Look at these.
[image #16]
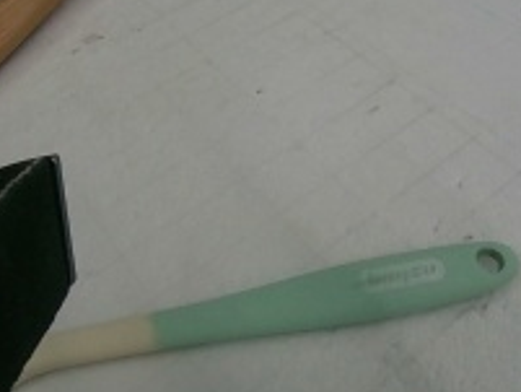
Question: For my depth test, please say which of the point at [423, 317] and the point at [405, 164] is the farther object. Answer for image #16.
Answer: The point at [405, 164].

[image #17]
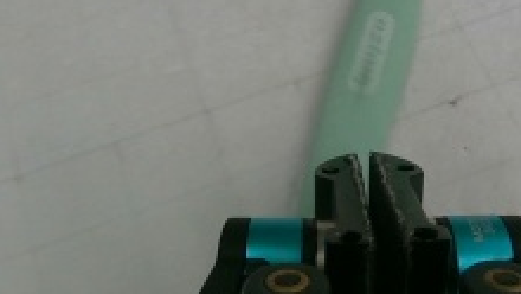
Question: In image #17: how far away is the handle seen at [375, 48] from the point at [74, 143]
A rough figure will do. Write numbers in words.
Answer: Eight centimetres.

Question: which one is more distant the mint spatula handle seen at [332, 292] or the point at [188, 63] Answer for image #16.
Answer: The point at [188, 63].

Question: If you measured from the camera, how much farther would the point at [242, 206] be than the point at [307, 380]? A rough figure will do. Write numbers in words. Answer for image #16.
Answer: Three centimetres.

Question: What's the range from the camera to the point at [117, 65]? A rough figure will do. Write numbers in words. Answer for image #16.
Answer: Twenty-three centimetres.

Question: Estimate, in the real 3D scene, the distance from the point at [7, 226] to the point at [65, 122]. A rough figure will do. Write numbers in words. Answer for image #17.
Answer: Three centimetres.

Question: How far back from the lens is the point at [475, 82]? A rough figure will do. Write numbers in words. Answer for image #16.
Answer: Twenty-one centimetres.

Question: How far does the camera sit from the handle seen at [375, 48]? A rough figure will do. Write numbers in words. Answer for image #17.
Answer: Thirteen centimetres.

